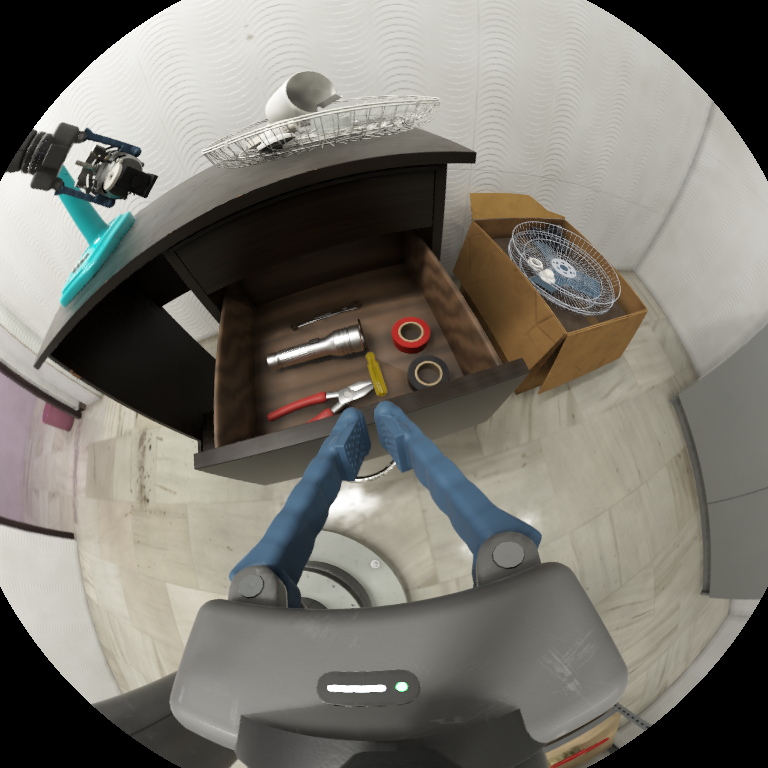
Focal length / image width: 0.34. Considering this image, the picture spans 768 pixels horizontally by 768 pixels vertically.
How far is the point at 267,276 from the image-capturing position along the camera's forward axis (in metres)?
0.45

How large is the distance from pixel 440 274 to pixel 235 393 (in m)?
0.35

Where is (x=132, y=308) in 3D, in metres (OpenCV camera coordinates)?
(-0.769, -0.231, 0.512)

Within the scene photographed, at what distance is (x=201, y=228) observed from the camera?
0.22m

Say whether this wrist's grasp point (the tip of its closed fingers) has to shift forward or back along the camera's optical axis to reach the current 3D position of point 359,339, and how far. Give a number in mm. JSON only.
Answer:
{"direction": "forward", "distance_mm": 218}

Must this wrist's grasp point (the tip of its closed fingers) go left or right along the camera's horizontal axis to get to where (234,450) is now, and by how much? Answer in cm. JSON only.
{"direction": "left", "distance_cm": 14.0}

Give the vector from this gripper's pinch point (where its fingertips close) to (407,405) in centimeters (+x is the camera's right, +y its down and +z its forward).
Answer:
(2.9, -0.9, 5.7)

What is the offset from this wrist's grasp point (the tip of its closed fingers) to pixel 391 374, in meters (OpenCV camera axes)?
(0.019, -0.043, 0.232)

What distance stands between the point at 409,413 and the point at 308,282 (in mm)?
394

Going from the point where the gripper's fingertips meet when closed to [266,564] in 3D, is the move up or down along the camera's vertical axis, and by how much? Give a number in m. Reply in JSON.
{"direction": "down", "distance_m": 0.033}

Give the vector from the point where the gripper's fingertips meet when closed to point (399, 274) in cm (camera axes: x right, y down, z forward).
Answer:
(4.0, -25.2, 33.0)

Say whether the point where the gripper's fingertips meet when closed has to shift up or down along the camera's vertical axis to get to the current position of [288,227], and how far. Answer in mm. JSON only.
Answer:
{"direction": "up", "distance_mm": 235}

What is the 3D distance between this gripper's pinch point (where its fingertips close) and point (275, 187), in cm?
27.6

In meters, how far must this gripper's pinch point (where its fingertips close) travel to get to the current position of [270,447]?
0.11

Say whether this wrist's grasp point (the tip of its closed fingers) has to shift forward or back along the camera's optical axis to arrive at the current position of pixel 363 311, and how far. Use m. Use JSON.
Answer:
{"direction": "forward", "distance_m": 0.292}

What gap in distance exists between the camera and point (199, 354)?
88.6 centimetres

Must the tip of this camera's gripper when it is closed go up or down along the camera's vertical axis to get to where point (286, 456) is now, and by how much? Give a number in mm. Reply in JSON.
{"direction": "down", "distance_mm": 46}

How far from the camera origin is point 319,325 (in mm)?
461

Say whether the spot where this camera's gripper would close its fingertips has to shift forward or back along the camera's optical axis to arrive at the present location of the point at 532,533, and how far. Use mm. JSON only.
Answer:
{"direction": "back", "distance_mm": 113}

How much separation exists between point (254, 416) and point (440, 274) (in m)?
0.36
